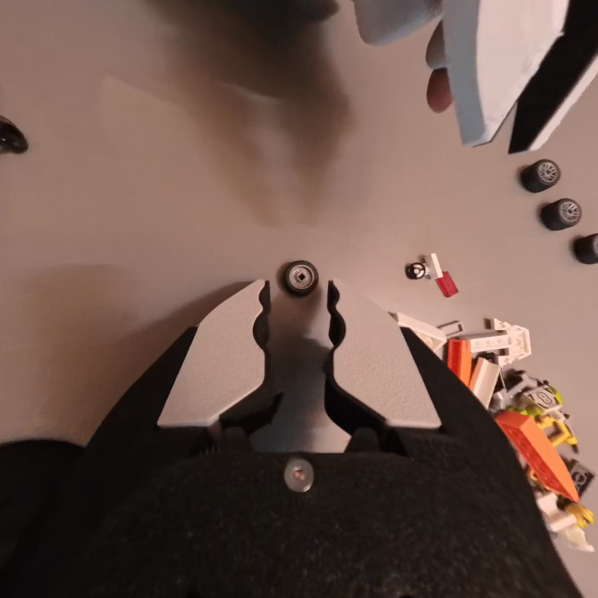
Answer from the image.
the depth at the point at [218, 416]? Answer: Around 64 millimetres
the depth at the point at [226, 282]? Answer: Around 150 millimetres
the depth at the point at [74, 456]? Answer: Around 125 millimetres
